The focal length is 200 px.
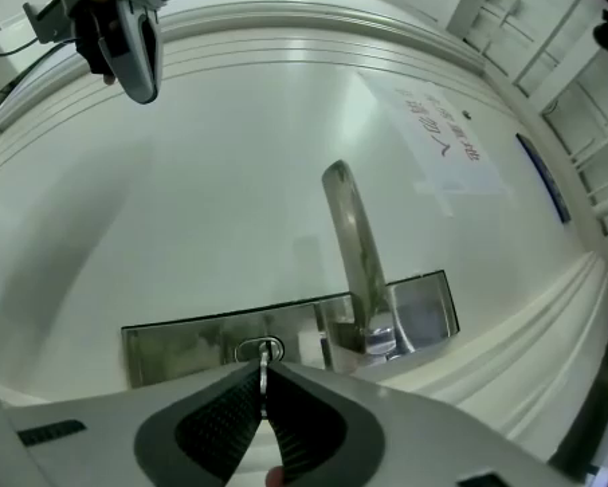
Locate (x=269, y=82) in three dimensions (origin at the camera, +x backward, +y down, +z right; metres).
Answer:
(-0.298, -0.273, -0.048)

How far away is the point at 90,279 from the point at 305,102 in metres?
0.373

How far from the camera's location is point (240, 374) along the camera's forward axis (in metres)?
0.081

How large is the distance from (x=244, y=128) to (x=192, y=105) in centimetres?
10.8

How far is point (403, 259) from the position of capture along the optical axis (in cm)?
21.8

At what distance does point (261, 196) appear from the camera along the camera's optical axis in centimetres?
21.4

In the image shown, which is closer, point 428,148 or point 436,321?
point 436,321

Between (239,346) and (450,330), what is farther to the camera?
(450,330)

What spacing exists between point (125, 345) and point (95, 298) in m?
0.065

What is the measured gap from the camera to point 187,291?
0.545 feet

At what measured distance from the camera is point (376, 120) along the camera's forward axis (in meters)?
0.298

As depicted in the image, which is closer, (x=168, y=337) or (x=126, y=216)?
(x=168, y=337)

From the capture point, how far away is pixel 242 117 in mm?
256

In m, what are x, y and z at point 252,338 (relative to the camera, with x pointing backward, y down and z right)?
(-0.156, 0.081, -0.042)

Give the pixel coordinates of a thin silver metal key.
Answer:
[263,368]

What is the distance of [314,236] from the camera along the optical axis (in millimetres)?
208

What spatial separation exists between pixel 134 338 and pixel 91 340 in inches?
2.38

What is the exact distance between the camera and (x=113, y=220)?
174 millimetres
